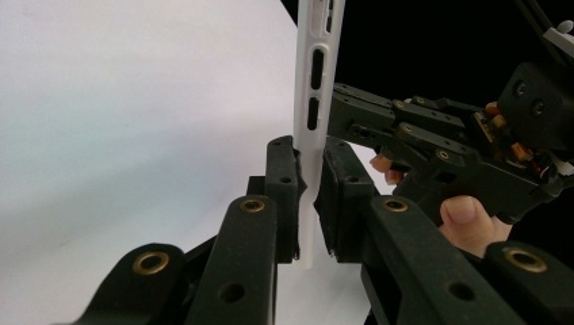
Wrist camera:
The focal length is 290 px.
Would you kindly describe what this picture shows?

A black gripper in the foreground holds a slim white item with dark cutouts edge-on, while a person's hand and another black gripper mechanism appear on the right, against a pale surface and a dark area.

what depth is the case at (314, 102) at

Estimated at 9.1 cm.

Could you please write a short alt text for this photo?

Black gripper jaws meet around a thin white object with slots, with a hand and a second black gripper at the right.

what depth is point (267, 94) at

Roughly 36.9 cm.

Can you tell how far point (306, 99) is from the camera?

About 9.1 cm.

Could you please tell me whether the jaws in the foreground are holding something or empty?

Holding something

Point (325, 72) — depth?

I'd say 8.7 cm.

